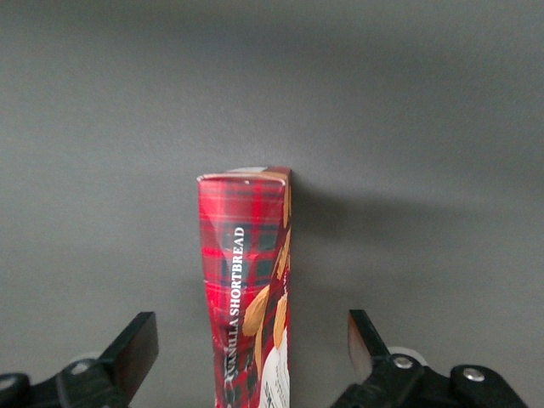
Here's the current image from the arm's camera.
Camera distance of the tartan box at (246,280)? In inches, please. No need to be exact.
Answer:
6in
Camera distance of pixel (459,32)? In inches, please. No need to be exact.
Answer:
9in
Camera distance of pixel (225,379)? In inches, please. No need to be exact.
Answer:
6in
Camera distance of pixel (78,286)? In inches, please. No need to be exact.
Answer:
10in
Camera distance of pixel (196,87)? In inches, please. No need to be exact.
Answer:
9in
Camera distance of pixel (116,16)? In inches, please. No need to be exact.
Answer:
9in
